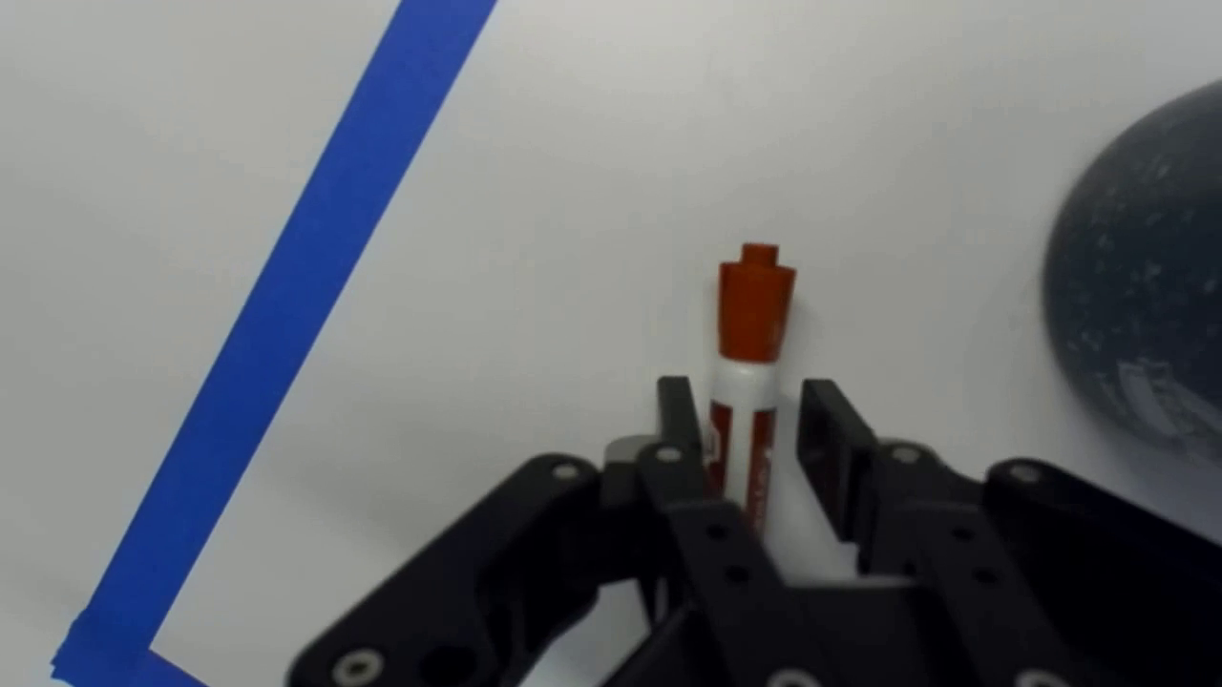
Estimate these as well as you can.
**In a photo editor, should I drag the orange cap seen at (x=757, y=282) right or left to bring it horizontally closer to the blue tape seen at (x=95, y=637)?**
left

**When the blue tape seen at (x=95, y=637) is pulled away from the orange cap seen at (x=757, y=282), which side of the blue tape seen at (x=95, y=637) goes last, right or left?**
right

